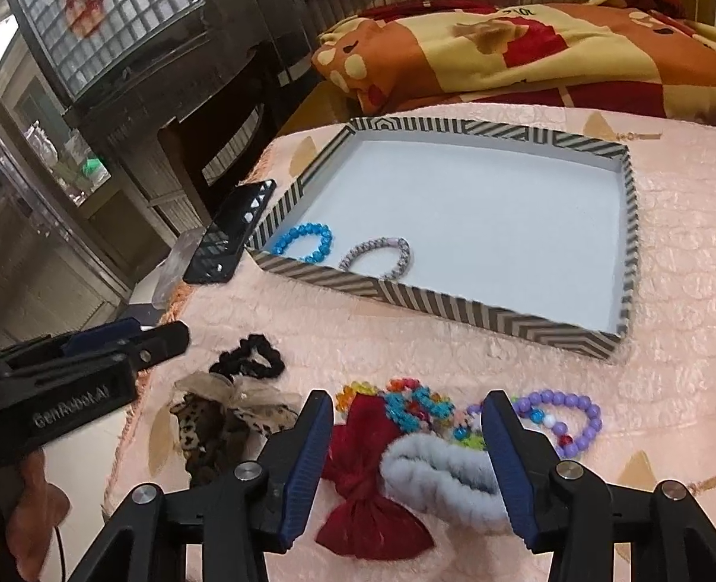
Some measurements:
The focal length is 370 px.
Seen from the camera, which is farther off, the red bow located at (369, 503) or the striped tray located at (433, 304)? Answer: the striped tray
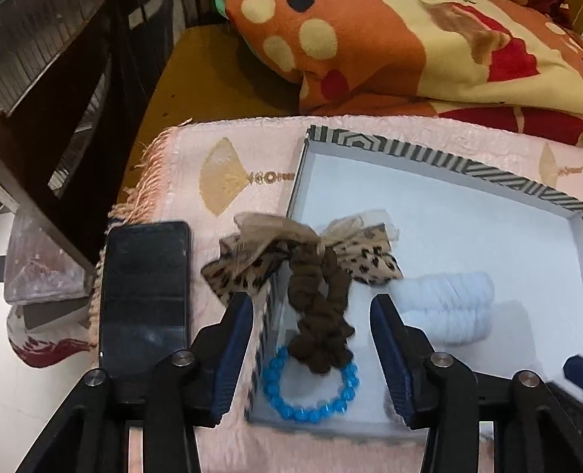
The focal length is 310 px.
Seen from the camera, which is farther off, the glossy black phone located at (144, 297) or the crinkled brown cloth scrunchie located at (321, 317)? Answer: the glossy black phone
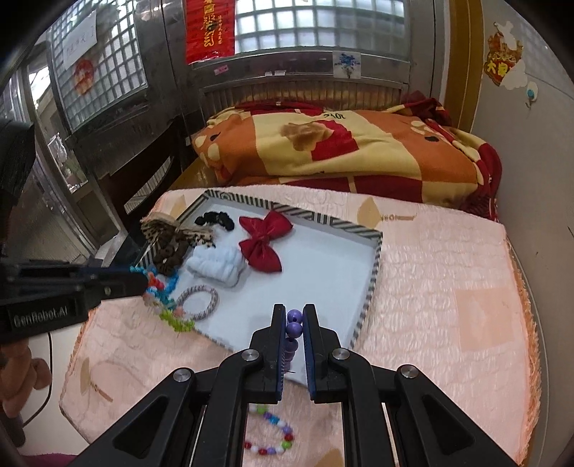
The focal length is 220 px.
Seen from the camera, which is farther off, the point at (448, 208) or the point at (442, 345)? Answer: the point at (448, 208)
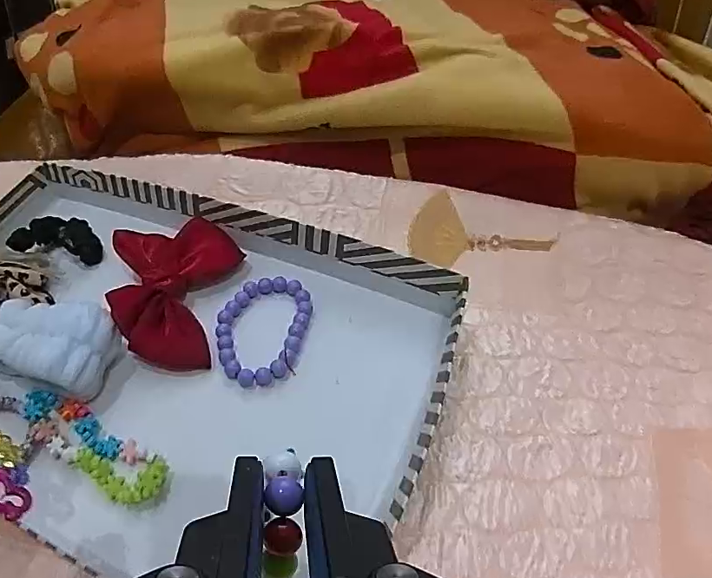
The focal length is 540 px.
Seen from the camera, which is farther off, the point at (354, 67) or the point at (155, 562)? Answer: the point at (354, 67)
